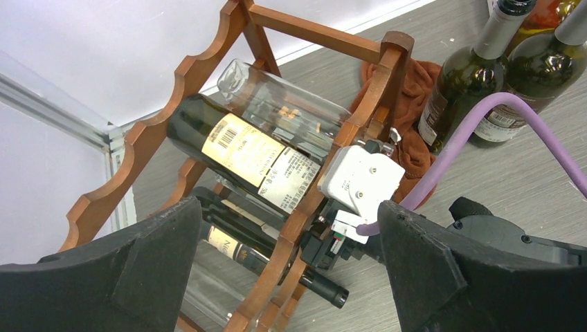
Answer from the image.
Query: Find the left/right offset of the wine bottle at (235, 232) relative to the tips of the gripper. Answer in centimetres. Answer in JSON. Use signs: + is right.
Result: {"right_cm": -8.5}
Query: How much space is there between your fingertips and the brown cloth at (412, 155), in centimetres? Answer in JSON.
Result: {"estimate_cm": 39.3}
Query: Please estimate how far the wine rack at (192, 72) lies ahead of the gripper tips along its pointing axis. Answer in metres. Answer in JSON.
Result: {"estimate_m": 0.227}
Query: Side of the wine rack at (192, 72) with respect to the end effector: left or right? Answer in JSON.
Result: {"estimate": "left"}
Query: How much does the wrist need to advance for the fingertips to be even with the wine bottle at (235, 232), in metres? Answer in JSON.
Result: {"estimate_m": 0.135}
